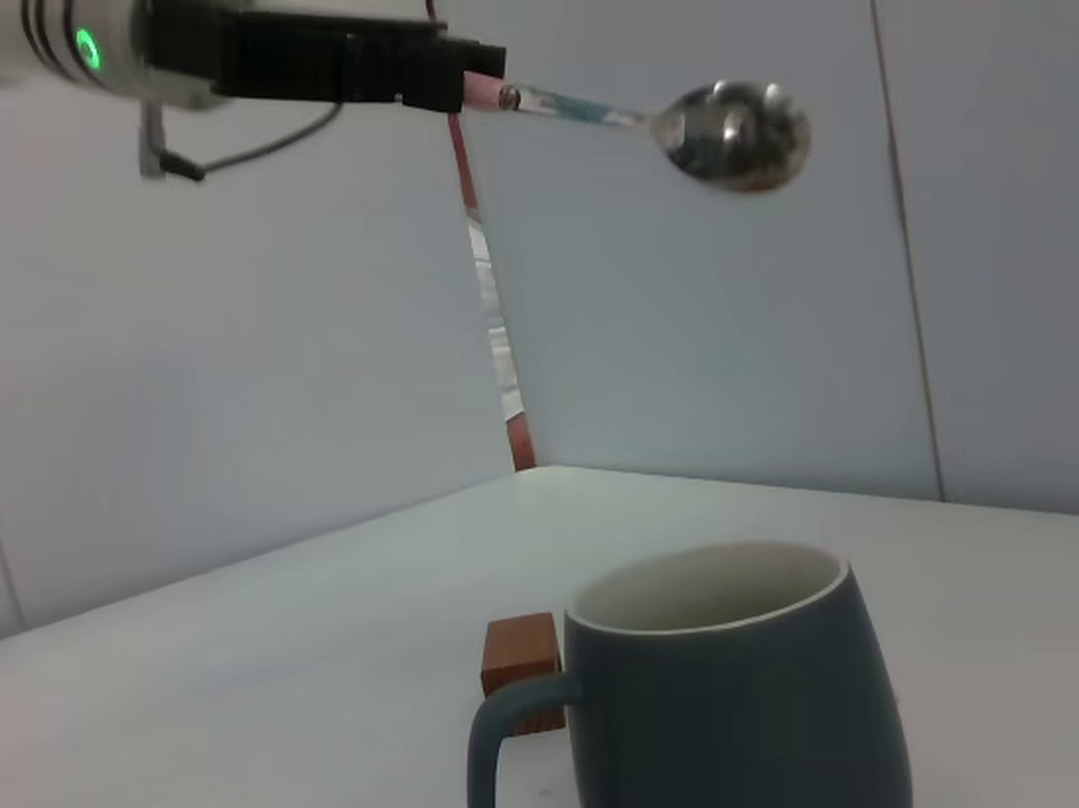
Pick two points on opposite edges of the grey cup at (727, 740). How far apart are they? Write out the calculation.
Physical span: about 11.8 cm
Edges: (470, 740), (904, 740)
Span in the image = 904 - 470 = 434 px
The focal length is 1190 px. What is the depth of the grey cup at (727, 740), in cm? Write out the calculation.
Depth = focal length * physical span / span in the image = 1190 * 11.8 / 434 = 32.4 cm
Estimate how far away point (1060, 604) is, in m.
0.503
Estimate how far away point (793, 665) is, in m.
0.303
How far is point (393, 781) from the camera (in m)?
0.465
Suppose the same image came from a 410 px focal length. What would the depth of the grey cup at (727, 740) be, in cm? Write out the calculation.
Depth = focal length * physical span / span in the image = 410 * 11.8 / 434 = 11.1 cm
